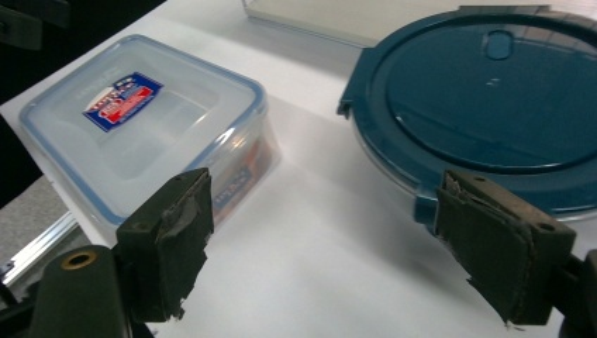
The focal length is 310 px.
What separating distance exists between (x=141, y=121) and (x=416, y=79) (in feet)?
0.57

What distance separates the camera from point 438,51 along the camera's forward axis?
18.2 cm

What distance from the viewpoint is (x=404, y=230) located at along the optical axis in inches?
7.75

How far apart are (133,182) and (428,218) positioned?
0.16m

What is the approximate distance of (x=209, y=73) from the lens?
217 millimetres

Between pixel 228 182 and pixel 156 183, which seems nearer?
pixel 156 183

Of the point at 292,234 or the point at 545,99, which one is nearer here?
the point at 545,99

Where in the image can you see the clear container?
(148,127)

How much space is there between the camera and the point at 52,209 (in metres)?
1.13

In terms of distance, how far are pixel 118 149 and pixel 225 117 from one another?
2.80 inches

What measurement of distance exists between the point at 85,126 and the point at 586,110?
0.29 metres

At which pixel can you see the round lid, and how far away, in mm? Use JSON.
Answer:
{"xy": [486, 106], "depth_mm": 152}

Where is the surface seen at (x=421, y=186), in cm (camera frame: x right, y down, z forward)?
(5.5, 0.8, 13.6)

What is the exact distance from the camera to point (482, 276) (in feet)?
0.26

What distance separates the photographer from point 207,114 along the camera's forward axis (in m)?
0.19

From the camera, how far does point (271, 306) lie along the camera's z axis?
0.610ft

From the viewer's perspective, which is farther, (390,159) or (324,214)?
(324,214)

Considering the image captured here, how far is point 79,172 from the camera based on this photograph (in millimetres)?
189

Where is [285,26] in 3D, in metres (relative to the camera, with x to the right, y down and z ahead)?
(-0.015, -0.167, 0.357)
